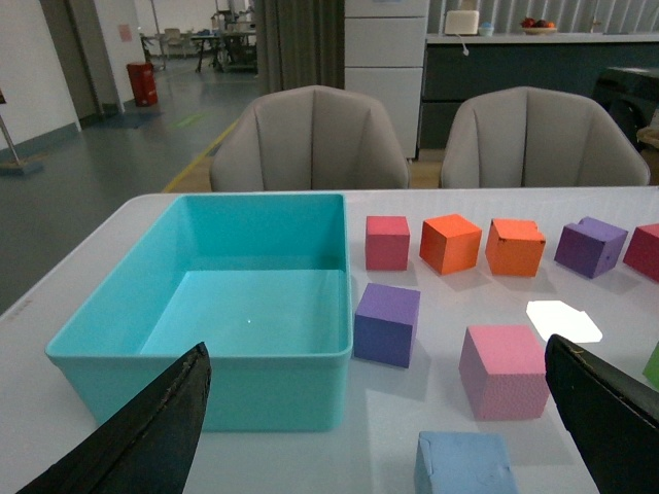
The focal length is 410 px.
What's the range from the camera to the spot at (298, 250)? Answer: 601mm.
What's the range from the camera to the spot at (390, 266)? Answer: 577mm.
What's the range from the camera to the spot at (631, 253)? Answer: 572mm.
What's the range from the camera to the spot at (211, 276)? Answer: 576mm.
